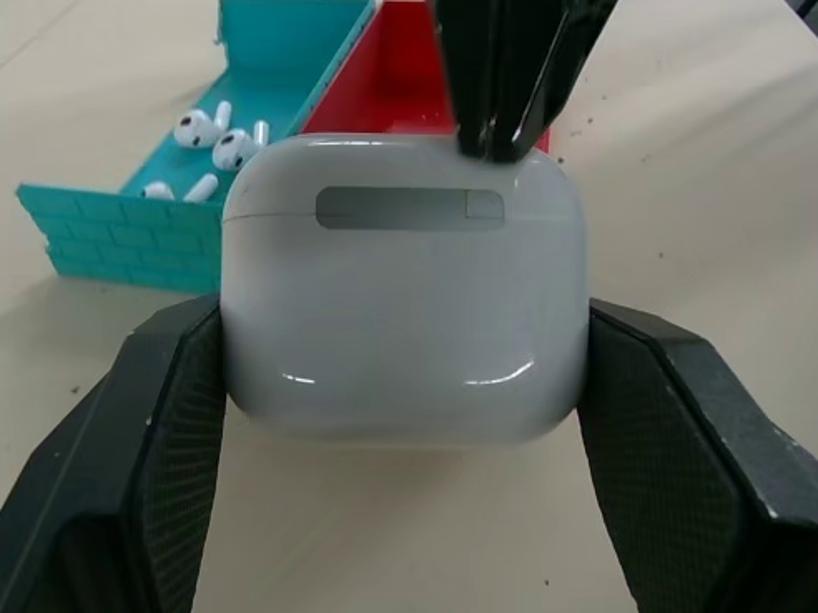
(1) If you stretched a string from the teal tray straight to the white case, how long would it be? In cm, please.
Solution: 20.4
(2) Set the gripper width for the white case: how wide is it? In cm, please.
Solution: 5.0
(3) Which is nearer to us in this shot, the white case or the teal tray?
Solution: white case
